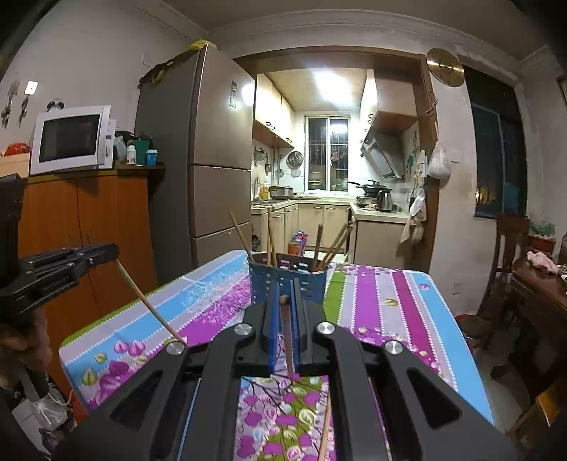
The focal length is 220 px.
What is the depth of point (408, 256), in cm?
163.3
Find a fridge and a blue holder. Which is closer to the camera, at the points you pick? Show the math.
Fridge: pixel (195, 114), depth ≈ 85.9 cm
Blue holder: pixel (296, 261), depth ≈ 43.0 cm
Comparison: 43.0 < 85.9
Closer: blue holder
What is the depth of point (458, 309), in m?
1.315
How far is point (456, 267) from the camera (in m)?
1.267
